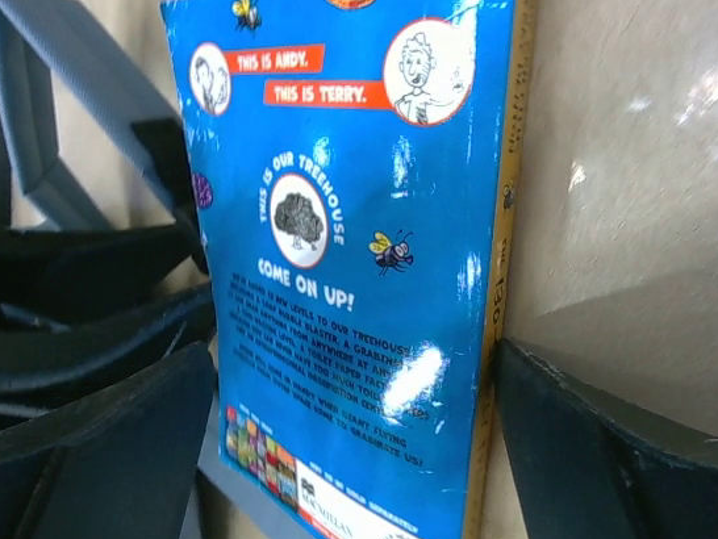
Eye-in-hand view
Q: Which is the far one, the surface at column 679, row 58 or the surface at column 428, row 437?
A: The surface at column 428, row 437.
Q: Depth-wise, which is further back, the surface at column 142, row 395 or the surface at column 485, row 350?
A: The surface at column 485, row 350.
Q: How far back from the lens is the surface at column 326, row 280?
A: About 16.0 centimetres.
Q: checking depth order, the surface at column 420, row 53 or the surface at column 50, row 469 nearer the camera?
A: The surface at column 50, row 469.
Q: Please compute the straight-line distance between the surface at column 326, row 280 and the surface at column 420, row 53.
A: About 7.0 centimetres.
